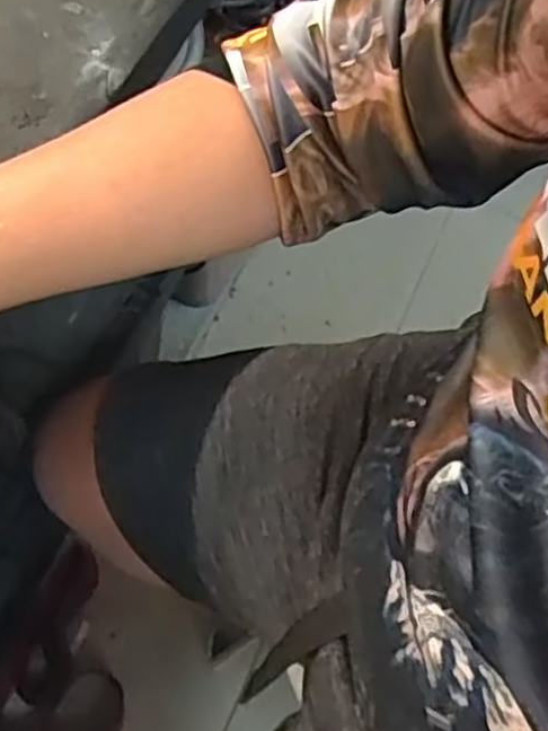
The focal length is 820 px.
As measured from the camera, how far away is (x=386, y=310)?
1285 millimetres

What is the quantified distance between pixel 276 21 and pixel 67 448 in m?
0.41

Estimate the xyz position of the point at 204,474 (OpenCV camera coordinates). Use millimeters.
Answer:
(-51, 76, 591)

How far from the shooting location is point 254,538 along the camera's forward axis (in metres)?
0.57

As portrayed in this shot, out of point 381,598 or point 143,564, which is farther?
point 143,564

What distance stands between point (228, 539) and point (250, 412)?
0.09 meters

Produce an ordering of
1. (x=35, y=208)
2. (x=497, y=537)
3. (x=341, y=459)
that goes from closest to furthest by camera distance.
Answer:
(x=497, y=537) < (x=35, y=208) < (x=341, y=459)

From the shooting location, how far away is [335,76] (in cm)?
36.4

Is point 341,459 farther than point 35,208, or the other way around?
point 341,459

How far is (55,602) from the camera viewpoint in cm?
104.6

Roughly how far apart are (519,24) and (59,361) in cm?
56.5

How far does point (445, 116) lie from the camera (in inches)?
14.02

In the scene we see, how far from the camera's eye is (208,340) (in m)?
1.23

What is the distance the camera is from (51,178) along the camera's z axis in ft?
1.23

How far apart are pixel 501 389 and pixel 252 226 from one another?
0.476 ft

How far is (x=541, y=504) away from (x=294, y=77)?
0.21m

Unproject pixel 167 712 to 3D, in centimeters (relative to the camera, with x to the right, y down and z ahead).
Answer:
(-13.4, 42.0, 104.1)

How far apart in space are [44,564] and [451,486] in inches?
29.04

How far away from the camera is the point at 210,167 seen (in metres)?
0.38

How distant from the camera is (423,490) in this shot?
0.40 metres

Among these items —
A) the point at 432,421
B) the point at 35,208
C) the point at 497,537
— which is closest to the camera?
the point at 497,537

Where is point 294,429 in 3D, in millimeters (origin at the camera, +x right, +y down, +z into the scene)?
(13, 42, 572)

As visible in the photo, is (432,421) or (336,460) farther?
(336,460)
